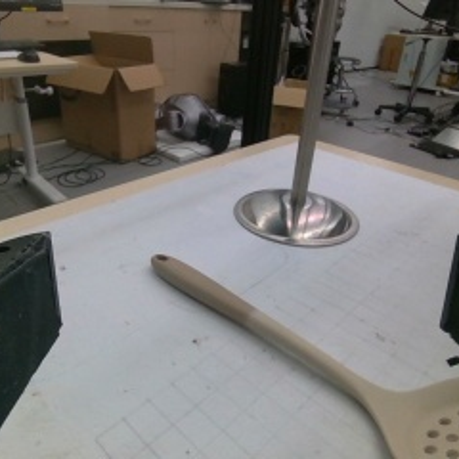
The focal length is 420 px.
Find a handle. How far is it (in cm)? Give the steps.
Pixel: (186, 280)
Endpoints: (154, 258), (377, 399)
Span in pixels = √((377 − 154)² + (399 − 258)²) = 264 px
True span ≈ 21.1 cm
Depth = focal length × true span ÷ span in pixels = 420 × 21.1 ÷ 264 = 33.6 cm
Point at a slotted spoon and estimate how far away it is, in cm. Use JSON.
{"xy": [448, 419], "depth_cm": 26.1}
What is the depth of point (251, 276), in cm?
39.4
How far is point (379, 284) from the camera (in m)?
0.393
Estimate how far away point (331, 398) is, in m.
0.271
